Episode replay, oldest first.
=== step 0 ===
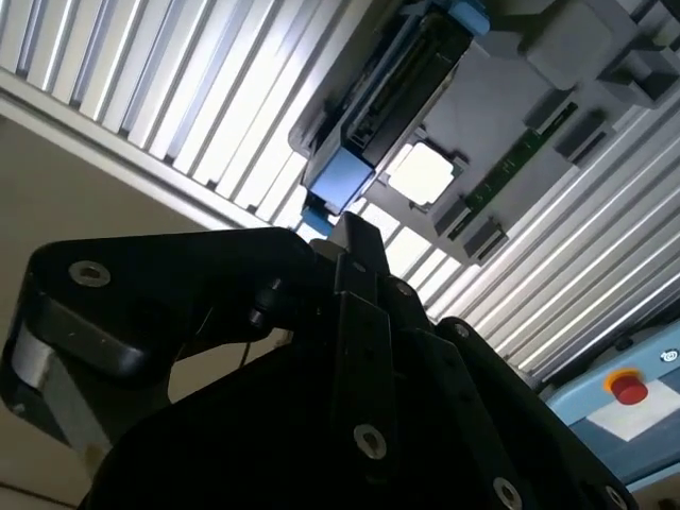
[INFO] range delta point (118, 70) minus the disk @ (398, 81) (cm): 13.9
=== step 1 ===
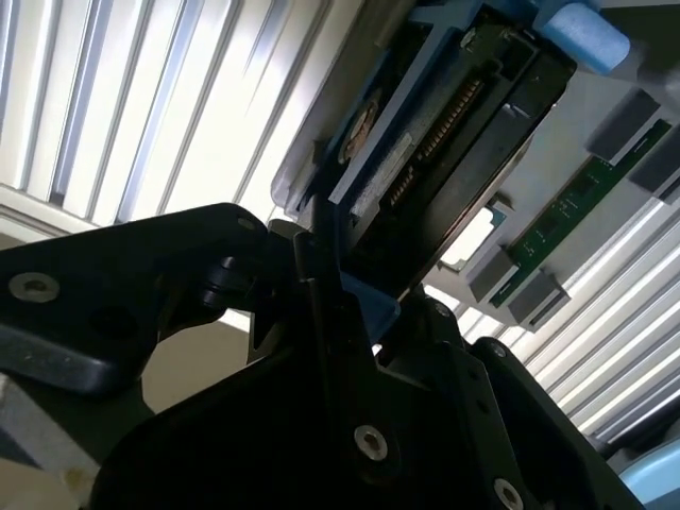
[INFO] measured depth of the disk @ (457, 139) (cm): 11.7
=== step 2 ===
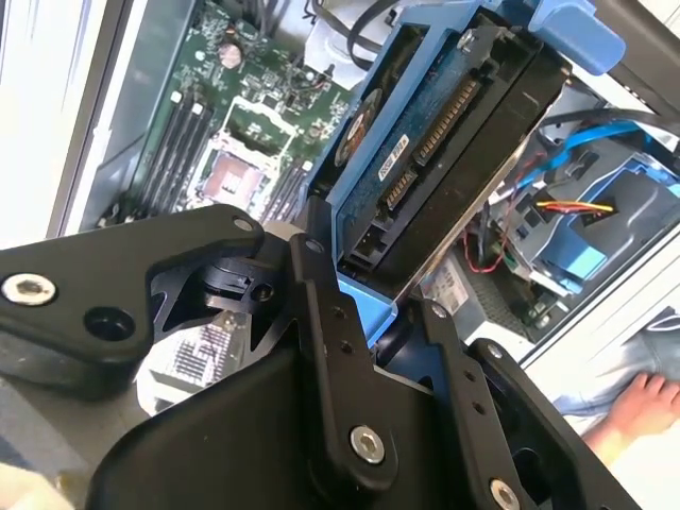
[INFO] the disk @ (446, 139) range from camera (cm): 11.0
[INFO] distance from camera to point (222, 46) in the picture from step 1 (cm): 22.0
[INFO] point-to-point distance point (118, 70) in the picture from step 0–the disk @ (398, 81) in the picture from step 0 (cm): 24.9
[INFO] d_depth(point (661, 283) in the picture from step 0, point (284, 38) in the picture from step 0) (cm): 10.4
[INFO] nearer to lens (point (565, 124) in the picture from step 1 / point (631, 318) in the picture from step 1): point (565, 124) in the picture from step 1
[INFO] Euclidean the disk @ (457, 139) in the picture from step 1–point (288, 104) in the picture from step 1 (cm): 14.3
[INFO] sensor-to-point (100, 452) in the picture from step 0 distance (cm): 6.1
